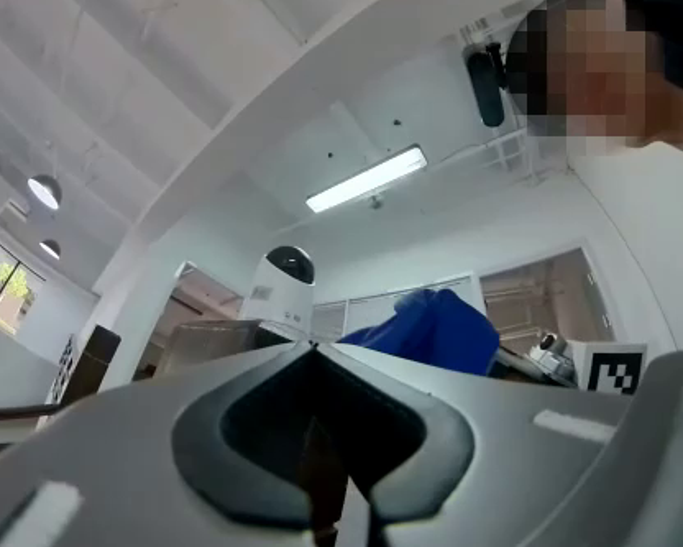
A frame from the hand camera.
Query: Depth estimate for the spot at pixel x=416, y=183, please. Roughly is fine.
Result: around 2.8 metres
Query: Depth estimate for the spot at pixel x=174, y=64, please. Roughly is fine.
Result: around 1.6 metres
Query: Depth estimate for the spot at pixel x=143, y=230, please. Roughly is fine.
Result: around 1.7 metres
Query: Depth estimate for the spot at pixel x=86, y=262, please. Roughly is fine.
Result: around 3.3 metres
